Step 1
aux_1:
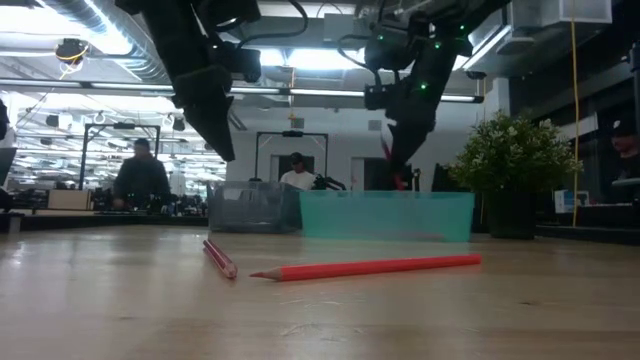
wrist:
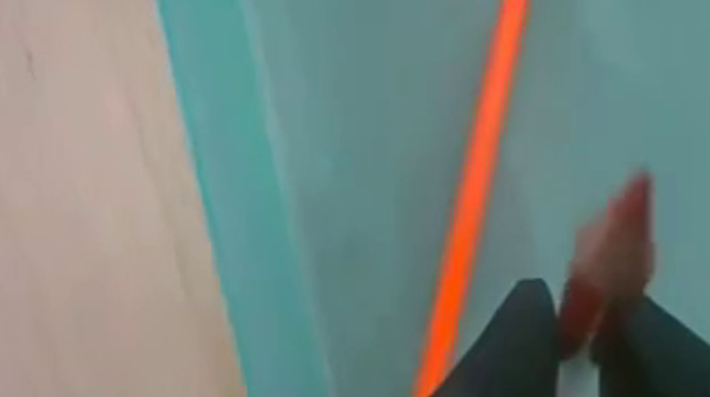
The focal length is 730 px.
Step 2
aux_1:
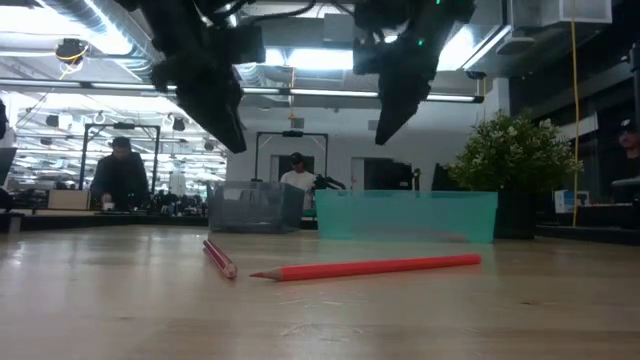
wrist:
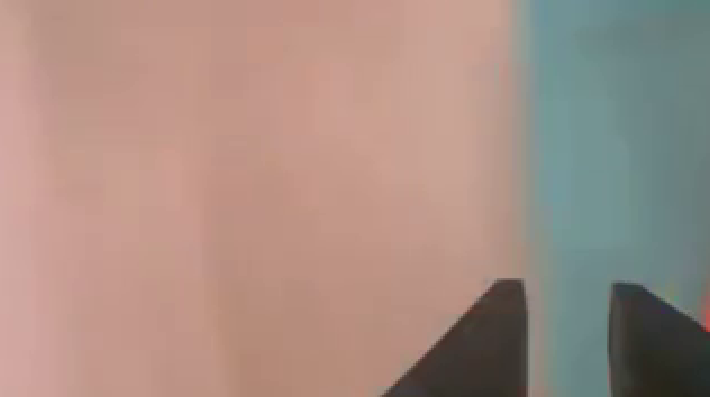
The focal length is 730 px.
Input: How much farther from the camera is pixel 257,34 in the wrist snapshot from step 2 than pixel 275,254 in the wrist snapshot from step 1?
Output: 4.9 centimeters
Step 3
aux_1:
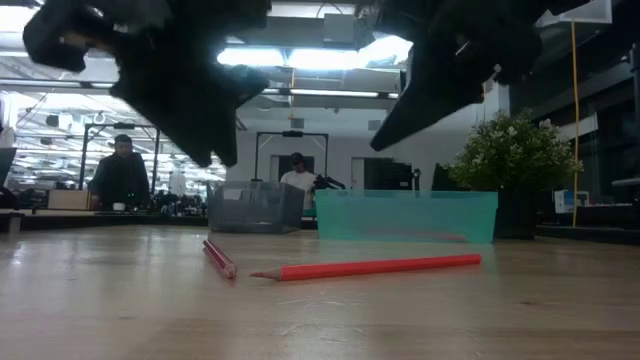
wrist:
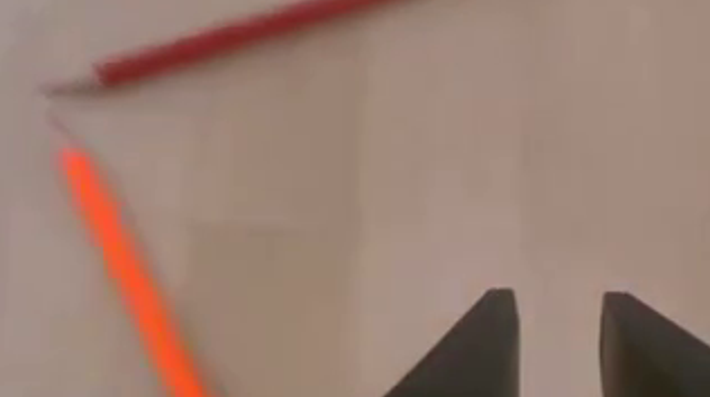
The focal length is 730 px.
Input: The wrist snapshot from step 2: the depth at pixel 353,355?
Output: approximately 24.4 centimeters
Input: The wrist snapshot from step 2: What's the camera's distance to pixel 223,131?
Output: approximately 25.5 centimeters
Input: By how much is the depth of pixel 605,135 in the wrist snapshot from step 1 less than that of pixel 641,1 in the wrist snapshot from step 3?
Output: 3.4 centimeters
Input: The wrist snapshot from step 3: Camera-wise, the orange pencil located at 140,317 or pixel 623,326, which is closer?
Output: pixel 623,326
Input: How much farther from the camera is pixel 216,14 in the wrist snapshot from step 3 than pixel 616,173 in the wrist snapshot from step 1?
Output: 3.6 centimeters
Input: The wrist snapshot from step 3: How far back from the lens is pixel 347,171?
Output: approximately 21.7 centimeters
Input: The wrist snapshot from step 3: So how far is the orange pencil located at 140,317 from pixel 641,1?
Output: approximately 18.3 centimeters
